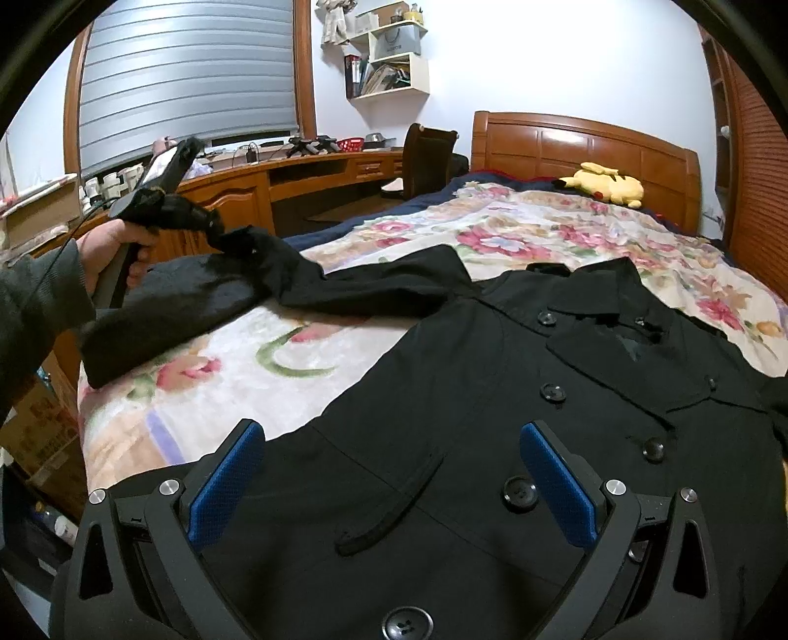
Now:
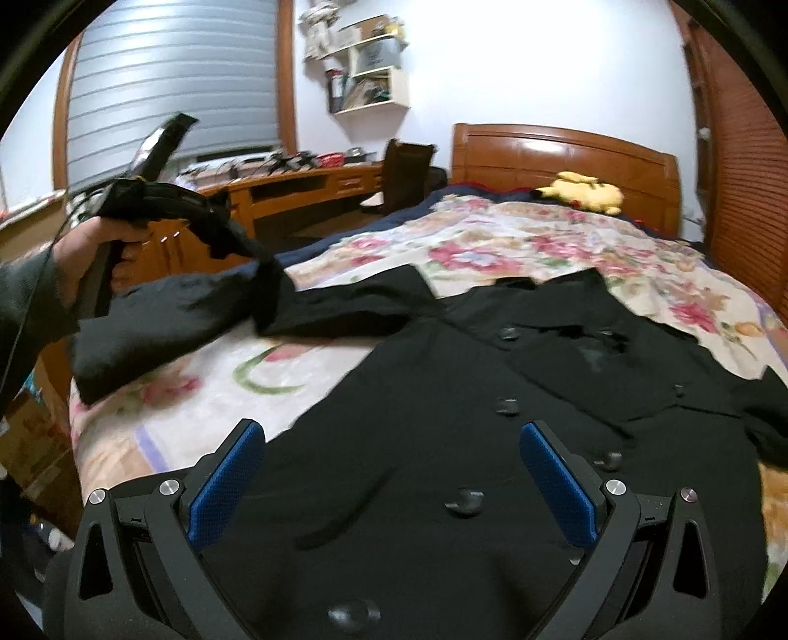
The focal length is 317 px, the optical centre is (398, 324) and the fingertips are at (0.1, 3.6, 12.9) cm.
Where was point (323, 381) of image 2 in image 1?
[357, 363]
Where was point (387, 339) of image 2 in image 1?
[424, 320]
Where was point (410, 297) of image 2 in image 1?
[447, 278]
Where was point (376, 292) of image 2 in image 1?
[409, 272]
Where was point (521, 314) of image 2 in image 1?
[557, 300]
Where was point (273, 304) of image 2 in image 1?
[295, 285]
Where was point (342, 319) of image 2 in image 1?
[376, 297]
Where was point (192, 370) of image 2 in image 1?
[211, 351]
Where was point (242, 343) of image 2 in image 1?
[264, 323]
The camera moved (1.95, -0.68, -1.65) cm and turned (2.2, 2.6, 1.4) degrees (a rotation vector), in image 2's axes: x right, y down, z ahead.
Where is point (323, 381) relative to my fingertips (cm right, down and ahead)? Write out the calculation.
Match in image 1: (357, 363)
Lens distortion: too large to triangulate
Depth by eye ≈ 25.4 cm
Right of the camera ≈ -6.2 cm
Down from the camera ≈ 4.7 cm
From the fingertips = (right, down, depth) − fingertips = (-6.2, 4.7, 25.4) − (0.1, 3.6, 12.9) = (-6.3, 1.1, 12.5) cm
If I closed now, would that point be between the fingertips? no
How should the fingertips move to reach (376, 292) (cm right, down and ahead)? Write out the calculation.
Match in image 1: (409, 272)
Lens distortion: small
Without the rotation = (409, 272) rotated by (-2.2, -2.6, -1.4) degrees = (393, 284)
Parallax in x = 393 − 376 = 17 px
Pixels from centre = 393 − 398 = -5 px
Depth = (focal length × move right − pixels from centre × move ahead) / parallax = (317 × 1.95 − (-5) × (-1.65)) / 17 = (618.15 − 8.25) / 17 = 609.9 / 17 = 35.9 cm
Right of the camera = (x − centre x) × depth / focal length = (376 − 398) × 35.9 / 317 = -2.5 cm
Down from the camera = (y − centre y) × depth / focal length = (292 − 324) × 35.9 / 317 = -3.6 cm
From the fingertips = (right, down, depth) − fingertips = (-2.5, -3.6, 35.9) − (0.1, 3.6, 12.9) = (-2.6, -7.2, 23.0) cm
If I closed now, would that point be between the fingertips? no
